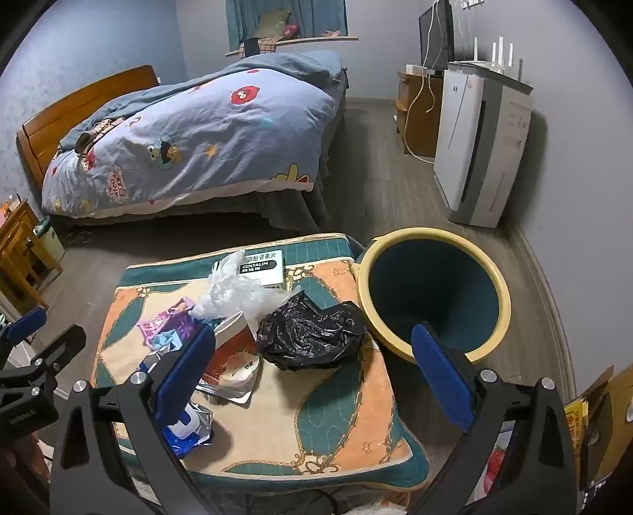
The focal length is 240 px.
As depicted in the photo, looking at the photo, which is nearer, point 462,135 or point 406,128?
point 462,135

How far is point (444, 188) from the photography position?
891 millimetres

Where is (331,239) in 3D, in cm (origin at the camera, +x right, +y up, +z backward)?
(3.4, 3.7, -45.6)

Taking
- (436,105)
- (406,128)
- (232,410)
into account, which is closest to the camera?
(232,410)

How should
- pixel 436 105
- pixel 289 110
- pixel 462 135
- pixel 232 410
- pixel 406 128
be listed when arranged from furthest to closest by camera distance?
pixel 406 128, pixel 436 105, pixel 462 135, pixel 289 110, pixel 232 410

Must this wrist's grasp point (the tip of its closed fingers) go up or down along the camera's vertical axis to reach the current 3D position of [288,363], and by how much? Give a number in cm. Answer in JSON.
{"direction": "down", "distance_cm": 7.5}

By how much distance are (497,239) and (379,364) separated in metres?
0.810

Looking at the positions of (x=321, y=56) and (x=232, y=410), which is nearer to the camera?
(x=232, y=410)

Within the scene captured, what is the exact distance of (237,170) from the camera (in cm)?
52.4

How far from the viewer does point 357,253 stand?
1.669ft

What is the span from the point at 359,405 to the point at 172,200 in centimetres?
72.0

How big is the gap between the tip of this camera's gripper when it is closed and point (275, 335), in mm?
164

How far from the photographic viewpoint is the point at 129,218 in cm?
82.9

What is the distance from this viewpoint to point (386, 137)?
59.76 inches

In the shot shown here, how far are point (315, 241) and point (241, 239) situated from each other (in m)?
0.469

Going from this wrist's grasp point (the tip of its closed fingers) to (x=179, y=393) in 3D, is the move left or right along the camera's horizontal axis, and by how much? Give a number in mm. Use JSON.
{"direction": "left", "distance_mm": 50}

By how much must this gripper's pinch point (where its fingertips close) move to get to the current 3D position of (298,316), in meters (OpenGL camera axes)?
(-0.021, -0.036, -0.176)

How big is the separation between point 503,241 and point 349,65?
2640 mm

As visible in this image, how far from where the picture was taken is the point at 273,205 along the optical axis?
62.6 centimetres

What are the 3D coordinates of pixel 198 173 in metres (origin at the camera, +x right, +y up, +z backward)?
(-0.311, 0.232, -0.574)

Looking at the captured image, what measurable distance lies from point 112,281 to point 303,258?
35.00 inches

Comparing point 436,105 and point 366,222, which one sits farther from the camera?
point 436,105

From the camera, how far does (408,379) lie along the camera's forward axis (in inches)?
18.64

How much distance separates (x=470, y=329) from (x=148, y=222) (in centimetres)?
131.6

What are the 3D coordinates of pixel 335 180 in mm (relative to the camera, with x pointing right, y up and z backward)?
(104, 368, -1089)

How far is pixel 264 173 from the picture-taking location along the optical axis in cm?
50.3

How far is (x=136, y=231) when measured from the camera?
97.1 cm
